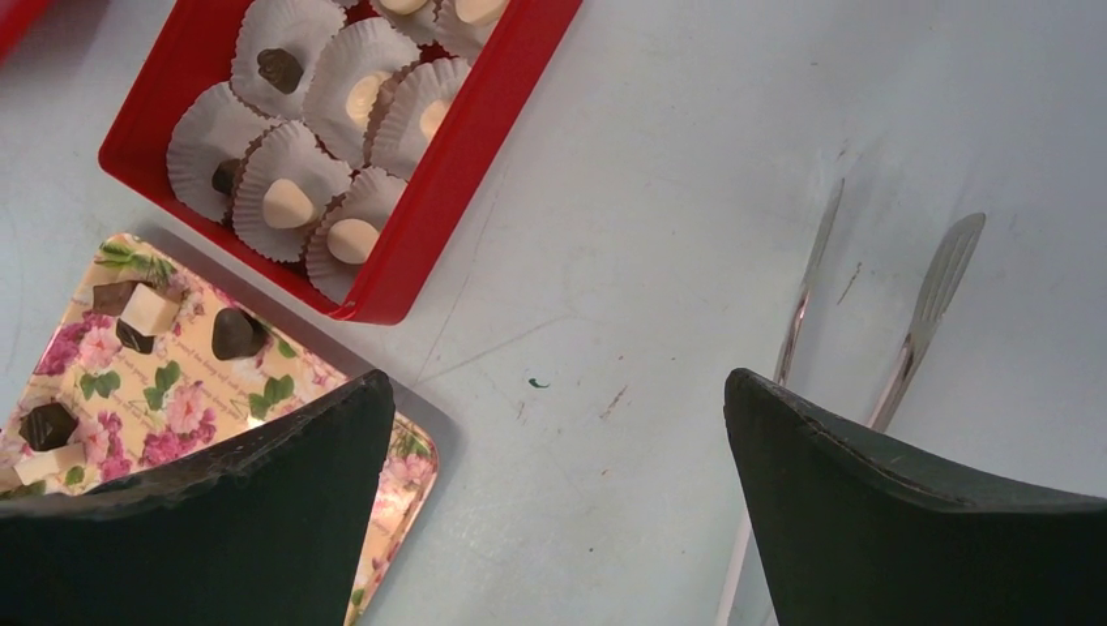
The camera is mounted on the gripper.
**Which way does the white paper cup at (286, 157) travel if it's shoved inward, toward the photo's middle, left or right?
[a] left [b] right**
[b]

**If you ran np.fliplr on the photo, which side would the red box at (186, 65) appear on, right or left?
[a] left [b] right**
[b]

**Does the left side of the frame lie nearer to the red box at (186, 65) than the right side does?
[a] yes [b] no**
[a]

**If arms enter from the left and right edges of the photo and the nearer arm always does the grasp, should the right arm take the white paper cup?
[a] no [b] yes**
[a]

